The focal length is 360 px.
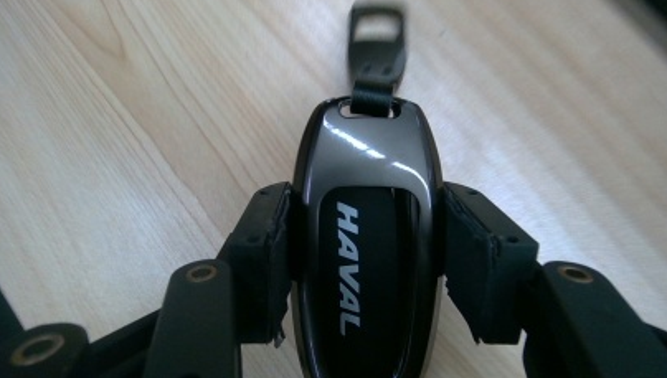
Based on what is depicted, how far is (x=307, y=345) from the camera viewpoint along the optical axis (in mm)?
89

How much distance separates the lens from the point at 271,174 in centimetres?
14.0

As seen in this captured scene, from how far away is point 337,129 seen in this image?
0.091 m

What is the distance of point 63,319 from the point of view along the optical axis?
0.144 metres

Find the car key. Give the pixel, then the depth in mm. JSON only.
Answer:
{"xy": [365, 240], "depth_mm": 87}

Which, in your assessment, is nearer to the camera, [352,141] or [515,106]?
[352,141]

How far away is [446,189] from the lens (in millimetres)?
93

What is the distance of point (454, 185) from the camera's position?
0.094 metres

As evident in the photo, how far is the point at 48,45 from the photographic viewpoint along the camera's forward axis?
0.512 feet

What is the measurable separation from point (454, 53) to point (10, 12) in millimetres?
193

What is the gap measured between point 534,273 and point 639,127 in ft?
0.322

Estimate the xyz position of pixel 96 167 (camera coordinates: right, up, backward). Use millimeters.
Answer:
(-98, 9, -148)

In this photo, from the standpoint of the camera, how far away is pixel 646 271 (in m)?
0.122

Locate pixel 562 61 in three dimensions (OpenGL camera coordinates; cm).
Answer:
(8.4, 4.7, -13.1)

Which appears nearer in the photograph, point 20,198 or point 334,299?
point 334,299

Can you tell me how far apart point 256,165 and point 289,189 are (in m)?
0.050

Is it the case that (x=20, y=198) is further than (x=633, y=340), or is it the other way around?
(x=20, y=198)

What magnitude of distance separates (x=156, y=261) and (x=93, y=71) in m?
0.086
